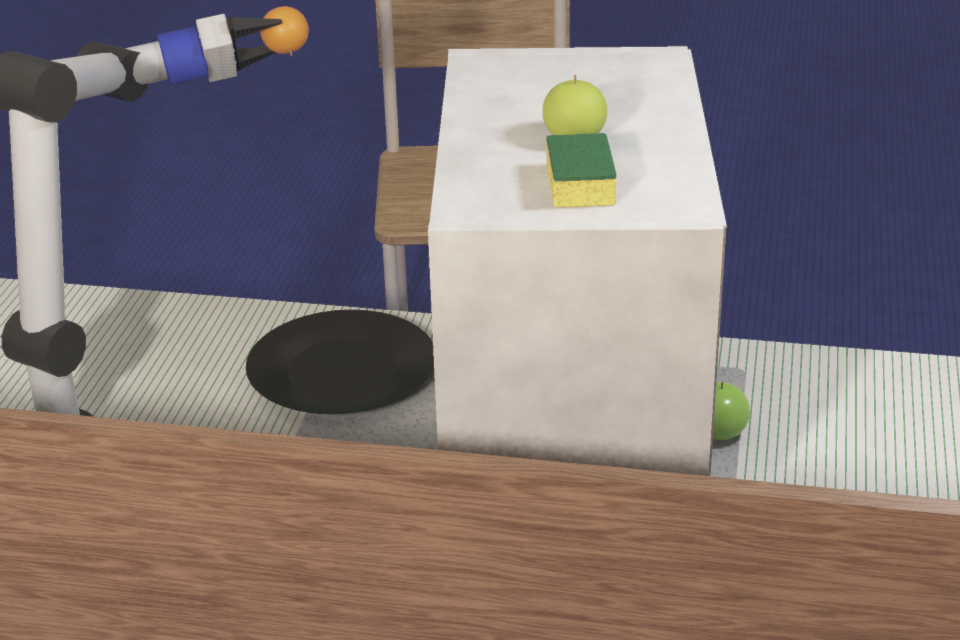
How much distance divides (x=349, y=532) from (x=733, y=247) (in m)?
2.936

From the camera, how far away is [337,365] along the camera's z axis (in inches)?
88.76

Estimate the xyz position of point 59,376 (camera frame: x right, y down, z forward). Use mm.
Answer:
(-512, 69, 2015)

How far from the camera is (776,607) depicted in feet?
4.682

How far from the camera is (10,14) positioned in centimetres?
580.1

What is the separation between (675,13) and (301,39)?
11.696 feet

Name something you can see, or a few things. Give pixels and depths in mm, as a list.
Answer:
- plate (340, 361): 2263 mm

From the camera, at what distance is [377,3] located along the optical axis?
3.585 m

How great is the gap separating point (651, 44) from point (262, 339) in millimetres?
3398

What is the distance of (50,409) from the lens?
2052 mm

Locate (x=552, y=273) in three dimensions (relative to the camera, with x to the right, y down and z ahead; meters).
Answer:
(0.075, -0.048, 1.707)

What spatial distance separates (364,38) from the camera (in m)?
5.539

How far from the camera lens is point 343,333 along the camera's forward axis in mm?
2318

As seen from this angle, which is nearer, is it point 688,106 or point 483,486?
point 483,486

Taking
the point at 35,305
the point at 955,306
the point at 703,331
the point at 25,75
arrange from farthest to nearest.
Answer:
the point at 955,306, the point at 35,305, the point at 25,75, the point at 703,331

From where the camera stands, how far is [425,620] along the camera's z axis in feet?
4.966

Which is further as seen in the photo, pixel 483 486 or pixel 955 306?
pixel 955 306

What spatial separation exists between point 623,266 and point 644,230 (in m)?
0.047
